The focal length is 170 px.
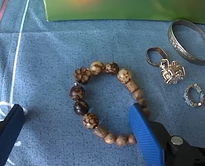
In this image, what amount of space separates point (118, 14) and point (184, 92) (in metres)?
0.101

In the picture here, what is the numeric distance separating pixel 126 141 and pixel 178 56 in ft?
0.334

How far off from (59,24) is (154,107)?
0.121m

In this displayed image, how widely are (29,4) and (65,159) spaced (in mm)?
172

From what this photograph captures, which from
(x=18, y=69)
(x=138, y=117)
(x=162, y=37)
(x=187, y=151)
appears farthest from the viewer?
(x=162, y=37)

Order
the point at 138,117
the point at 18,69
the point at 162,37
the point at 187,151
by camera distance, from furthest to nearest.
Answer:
1. the point at 162,37
2. the point at 18,69
3. the point at 138,117
4. the point at 187,151

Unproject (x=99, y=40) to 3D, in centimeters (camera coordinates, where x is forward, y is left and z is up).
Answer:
(15.9, 0.3, 4.0)

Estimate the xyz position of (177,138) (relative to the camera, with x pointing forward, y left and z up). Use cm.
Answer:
(8.2, -4.0, -3.0)

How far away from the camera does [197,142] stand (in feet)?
0.405

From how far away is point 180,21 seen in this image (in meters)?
0.182

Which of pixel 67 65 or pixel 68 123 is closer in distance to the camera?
pixel 68 123

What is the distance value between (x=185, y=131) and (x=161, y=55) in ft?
0.248

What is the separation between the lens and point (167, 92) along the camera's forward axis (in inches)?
5.61

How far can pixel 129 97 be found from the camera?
0.136 meters

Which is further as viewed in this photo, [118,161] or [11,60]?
[11,60]

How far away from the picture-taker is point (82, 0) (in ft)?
0.471

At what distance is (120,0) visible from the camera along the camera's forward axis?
0.491ft

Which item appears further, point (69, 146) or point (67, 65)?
point (67, 65)

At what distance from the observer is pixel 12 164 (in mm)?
99

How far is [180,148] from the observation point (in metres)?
0.075

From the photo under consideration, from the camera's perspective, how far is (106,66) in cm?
13.9

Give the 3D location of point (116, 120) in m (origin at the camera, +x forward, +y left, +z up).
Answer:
(0.126, -0.011, -0.028)

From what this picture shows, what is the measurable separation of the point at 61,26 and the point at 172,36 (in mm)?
116
